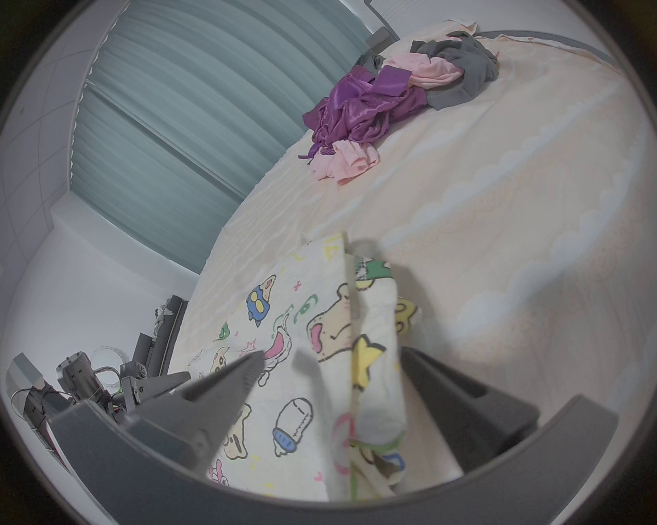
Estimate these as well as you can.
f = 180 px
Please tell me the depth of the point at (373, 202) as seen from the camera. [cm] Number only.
16.7
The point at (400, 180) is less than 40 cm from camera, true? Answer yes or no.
yes
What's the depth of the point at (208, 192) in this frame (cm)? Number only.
145.5
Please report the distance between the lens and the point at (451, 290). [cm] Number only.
8.6
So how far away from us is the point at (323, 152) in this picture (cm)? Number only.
29.7
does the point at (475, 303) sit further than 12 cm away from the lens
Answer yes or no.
no
